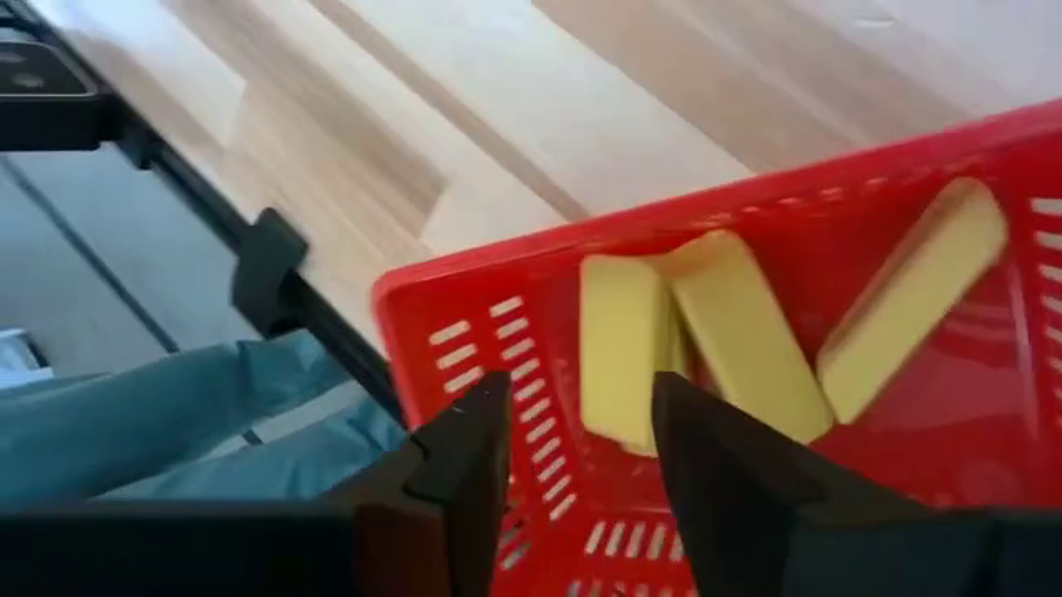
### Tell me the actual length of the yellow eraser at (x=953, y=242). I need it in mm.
53 millimeters

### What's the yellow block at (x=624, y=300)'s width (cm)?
2.4 centimeters

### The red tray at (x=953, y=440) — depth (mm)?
134 millimeters

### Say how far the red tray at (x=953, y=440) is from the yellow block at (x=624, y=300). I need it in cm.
9.0 centimeters

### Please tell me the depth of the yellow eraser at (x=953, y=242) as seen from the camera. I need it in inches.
4.3 inches

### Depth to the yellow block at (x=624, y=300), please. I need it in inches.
5.4 inches

